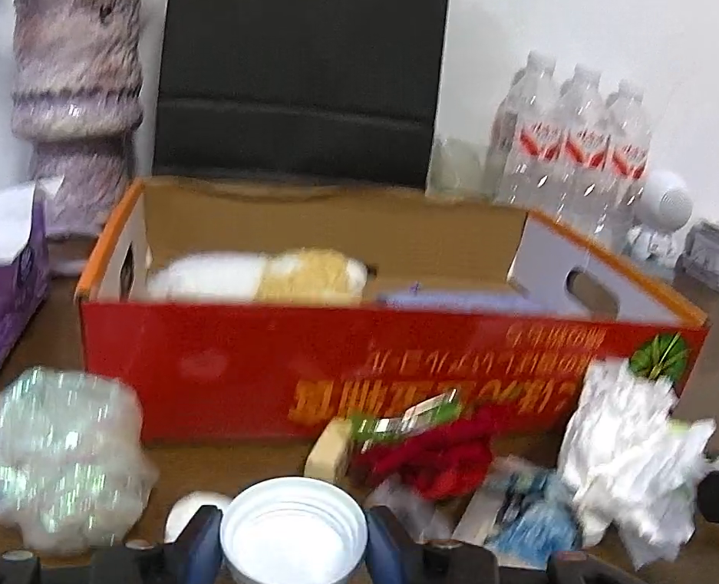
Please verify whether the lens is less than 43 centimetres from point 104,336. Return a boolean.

True

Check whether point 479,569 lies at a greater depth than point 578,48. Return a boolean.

False

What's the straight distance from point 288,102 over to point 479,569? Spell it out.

Forty-eight centimetres

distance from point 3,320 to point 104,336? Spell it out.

Eleven centimetres

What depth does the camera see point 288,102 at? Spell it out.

Fifty centimetres

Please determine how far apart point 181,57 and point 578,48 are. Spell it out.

Forty-six centimetres

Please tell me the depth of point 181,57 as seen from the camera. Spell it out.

Forty-seven centimetres

